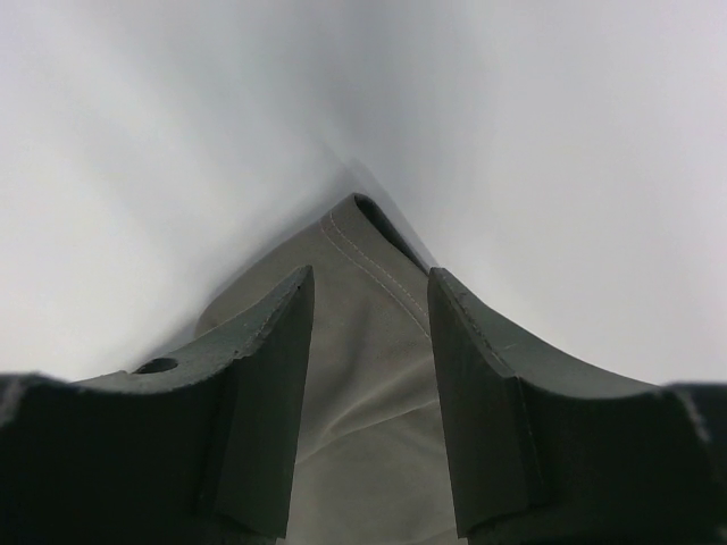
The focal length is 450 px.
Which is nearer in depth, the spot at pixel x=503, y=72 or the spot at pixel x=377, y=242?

the spot at pixel x=503, y=72

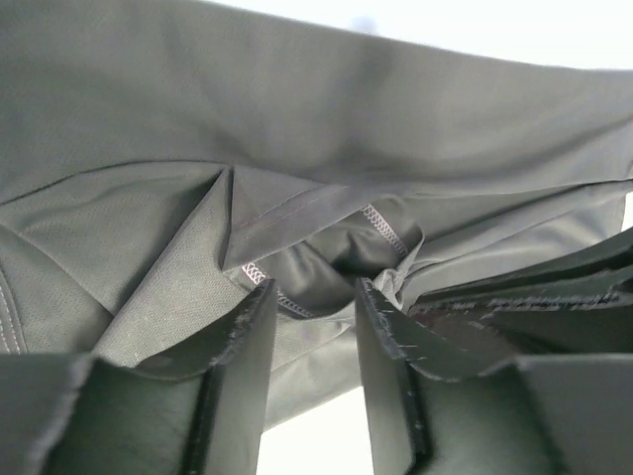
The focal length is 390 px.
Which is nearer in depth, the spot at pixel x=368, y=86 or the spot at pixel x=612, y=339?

the spot at pixel x=612, y=339

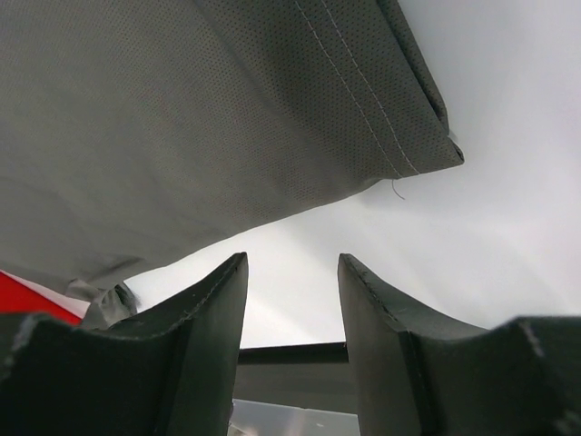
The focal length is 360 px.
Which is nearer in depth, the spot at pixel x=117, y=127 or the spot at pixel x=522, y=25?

the spot at pixel x=522, y=25

